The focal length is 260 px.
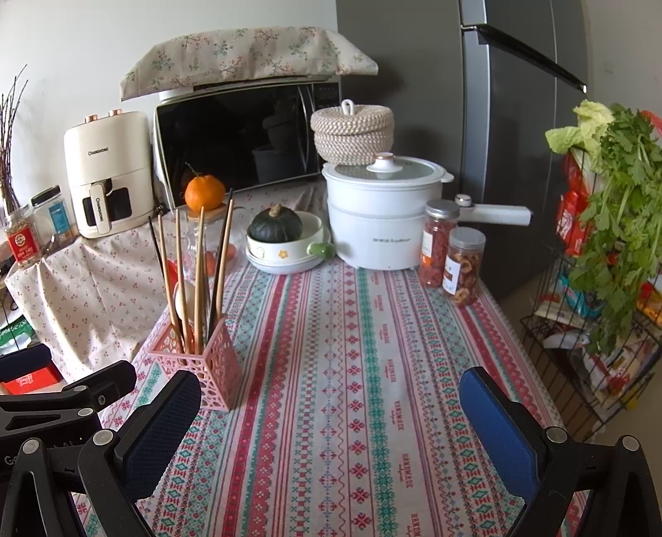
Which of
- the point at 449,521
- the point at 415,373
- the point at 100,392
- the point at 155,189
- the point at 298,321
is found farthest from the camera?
the point at 155,189

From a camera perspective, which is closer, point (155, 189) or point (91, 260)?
point (91, 260)

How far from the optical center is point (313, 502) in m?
0.240

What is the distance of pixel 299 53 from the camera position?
57.4 centimetres

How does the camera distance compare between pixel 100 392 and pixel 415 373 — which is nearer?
pixel 100 392

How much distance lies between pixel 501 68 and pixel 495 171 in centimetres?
26.3

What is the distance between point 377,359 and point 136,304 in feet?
2.195

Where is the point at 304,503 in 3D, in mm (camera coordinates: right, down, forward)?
(-28, 221, 240)

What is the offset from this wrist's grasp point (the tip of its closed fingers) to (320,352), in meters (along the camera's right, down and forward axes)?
(-0.018, 0.068, 0.293)

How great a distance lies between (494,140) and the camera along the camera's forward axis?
590 mm

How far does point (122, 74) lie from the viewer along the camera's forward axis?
24.24 inches

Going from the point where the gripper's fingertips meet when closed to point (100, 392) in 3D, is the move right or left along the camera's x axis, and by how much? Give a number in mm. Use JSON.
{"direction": "left", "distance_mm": 112}

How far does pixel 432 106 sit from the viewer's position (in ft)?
2.214

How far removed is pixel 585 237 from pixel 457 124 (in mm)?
419

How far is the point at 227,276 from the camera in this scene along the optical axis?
600 millimetres

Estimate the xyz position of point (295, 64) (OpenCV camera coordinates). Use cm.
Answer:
(-8.6, -49.9, 58.2)

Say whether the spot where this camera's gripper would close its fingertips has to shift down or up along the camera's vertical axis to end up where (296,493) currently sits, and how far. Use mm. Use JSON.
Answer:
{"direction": "down", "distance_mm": 179}

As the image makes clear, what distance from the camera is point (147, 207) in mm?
666

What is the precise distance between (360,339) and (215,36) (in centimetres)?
68.2

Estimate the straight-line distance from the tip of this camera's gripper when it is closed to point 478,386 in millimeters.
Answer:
62

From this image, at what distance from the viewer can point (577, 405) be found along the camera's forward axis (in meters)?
0.406

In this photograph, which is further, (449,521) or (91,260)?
(91,260)

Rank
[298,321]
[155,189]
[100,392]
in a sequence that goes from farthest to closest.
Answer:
1. [155,189]
2. [298,321]
3. [100,392]

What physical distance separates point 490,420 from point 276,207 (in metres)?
0.547

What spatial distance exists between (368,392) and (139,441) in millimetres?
327

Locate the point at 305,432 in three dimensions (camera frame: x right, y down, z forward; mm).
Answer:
(-30, 175, 314)

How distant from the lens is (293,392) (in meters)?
0.365
